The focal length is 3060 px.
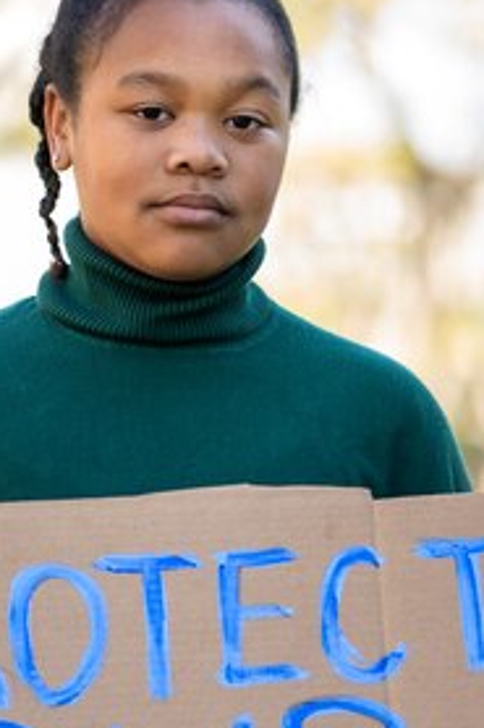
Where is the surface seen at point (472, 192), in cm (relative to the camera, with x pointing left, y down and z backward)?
(-158, -117, -2111)

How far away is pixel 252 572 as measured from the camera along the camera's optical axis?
2.59 metres

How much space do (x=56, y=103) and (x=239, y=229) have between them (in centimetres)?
27

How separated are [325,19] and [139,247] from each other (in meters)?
14.8

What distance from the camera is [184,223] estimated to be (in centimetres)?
264

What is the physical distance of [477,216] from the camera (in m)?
21.7

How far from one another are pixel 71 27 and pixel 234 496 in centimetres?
48

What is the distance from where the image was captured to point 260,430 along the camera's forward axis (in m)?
2.66

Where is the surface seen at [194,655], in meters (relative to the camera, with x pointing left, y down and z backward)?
(0.04, 0.25, -2.58)

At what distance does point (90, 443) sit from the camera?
2642mm

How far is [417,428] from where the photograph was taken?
2.73 m

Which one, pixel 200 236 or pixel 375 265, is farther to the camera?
pixel 375 265

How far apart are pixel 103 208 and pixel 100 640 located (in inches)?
15.3

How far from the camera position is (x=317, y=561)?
102 inches

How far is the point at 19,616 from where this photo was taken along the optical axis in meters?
2.57

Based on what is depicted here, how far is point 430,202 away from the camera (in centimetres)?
2117

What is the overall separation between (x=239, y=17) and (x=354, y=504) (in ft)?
1.45

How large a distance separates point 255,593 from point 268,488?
0.29 feet

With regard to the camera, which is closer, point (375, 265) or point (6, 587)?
point (6, 587)

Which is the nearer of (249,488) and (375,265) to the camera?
(249,488)

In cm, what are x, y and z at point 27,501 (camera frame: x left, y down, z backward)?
(18, 12, -260)
